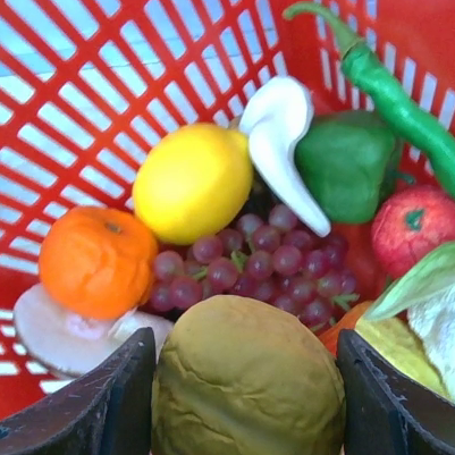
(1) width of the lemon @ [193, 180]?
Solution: I'd say 8.1 cm.
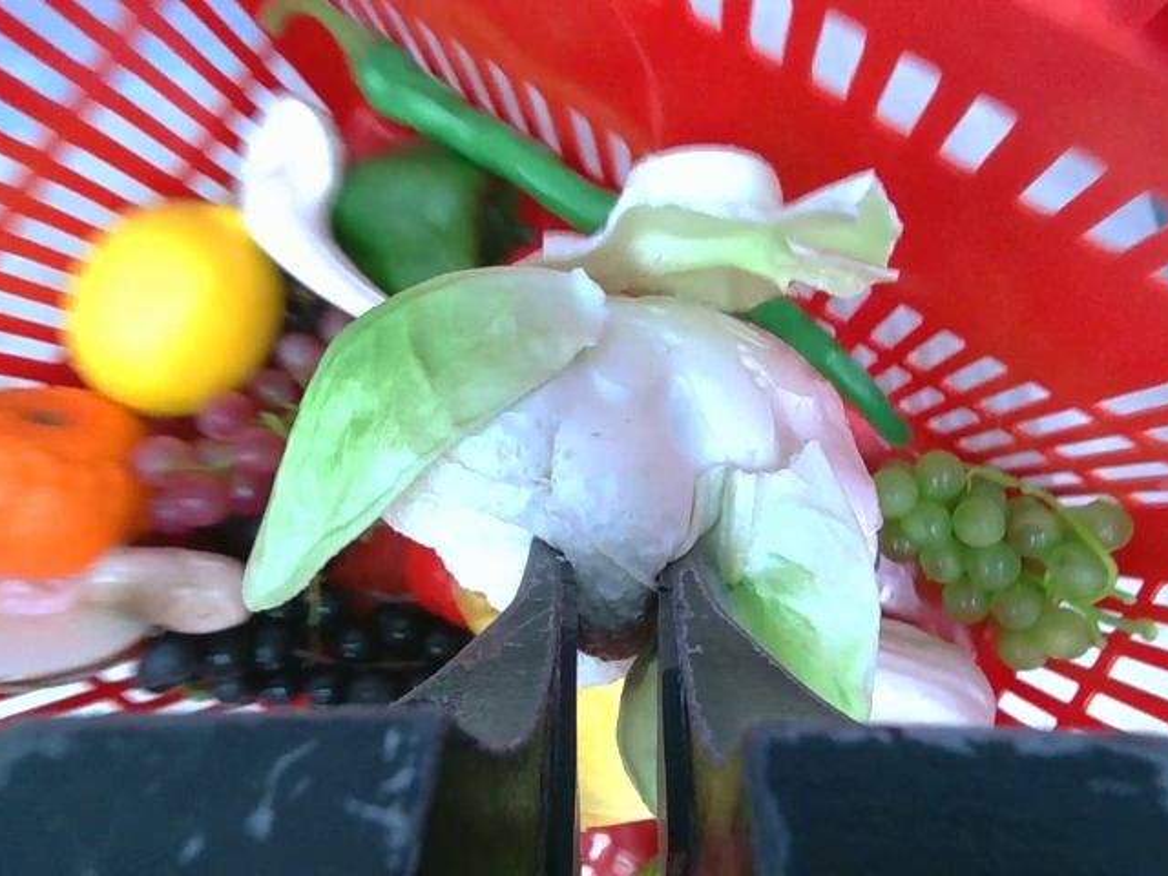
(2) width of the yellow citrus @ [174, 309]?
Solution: I'd say 7.7 cm.
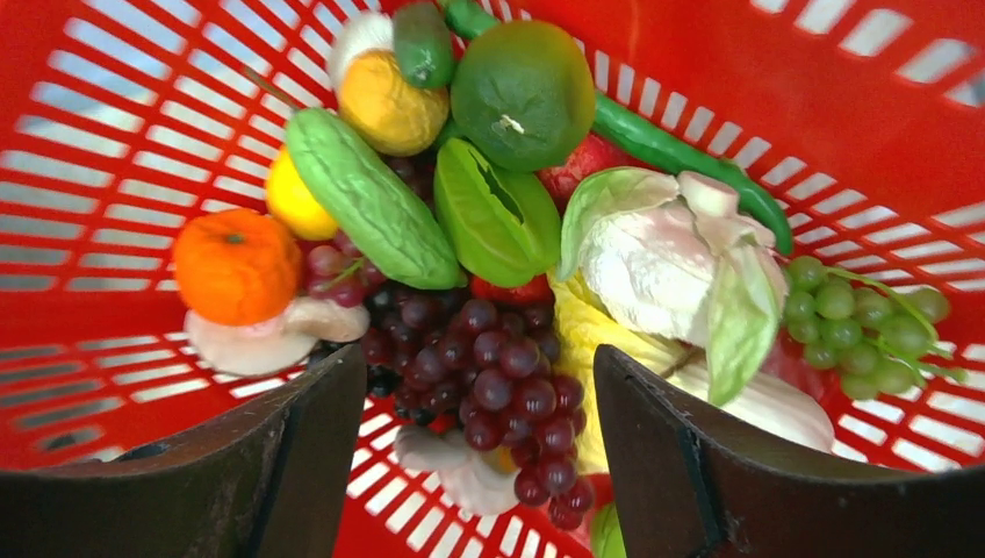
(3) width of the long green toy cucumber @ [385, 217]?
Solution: I'd say 4.1 cm.
